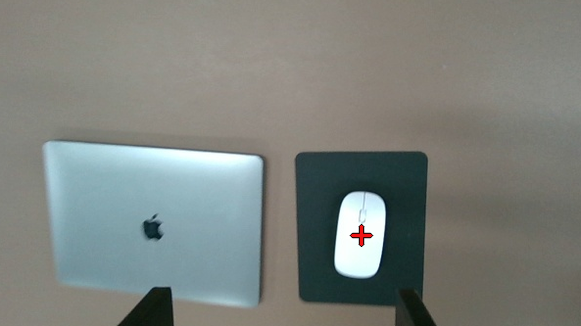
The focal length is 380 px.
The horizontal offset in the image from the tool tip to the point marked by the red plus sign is 7.6cm right.
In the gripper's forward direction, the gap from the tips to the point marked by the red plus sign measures 30.2cm.
